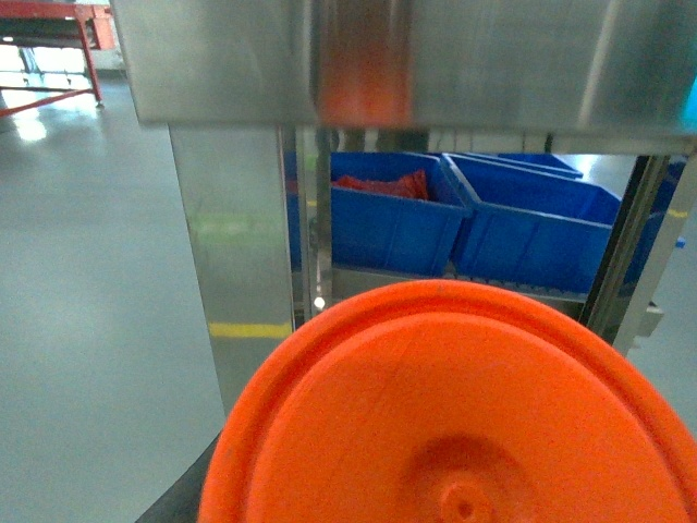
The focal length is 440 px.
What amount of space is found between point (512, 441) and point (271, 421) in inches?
1.67

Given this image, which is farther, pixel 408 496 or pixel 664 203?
pixel 664 203

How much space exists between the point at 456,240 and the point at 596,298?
0.985 ft

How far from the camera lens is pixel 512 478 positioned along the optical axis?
0.076 m

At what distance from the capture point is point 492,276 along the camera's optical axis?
97.6 cm

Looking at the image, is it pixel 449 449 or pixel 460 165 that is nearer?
pixel 449 449

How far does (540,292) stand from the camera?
949mm

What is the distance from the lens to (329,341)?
8.1 centimetres

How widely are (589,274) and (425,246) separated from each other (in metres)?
0.388

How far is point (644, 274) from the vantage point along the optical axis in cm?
76.1

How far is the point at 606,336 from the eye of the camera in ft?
2.795

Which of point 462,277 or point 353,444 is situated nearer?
point 353,444

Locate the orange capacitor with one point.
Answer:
[457,414]

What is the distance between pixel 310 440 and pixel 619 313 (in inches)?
35.37

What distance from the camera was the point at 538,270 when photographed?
3.188 feet

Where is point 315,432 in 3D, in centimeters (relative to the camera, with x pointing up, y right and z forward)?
(-2.8, -0.7, 7.6)

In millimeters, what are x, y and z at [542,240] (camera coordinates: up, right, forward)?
(65, 395, 927)

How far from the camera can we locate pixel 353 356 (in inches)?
3.12
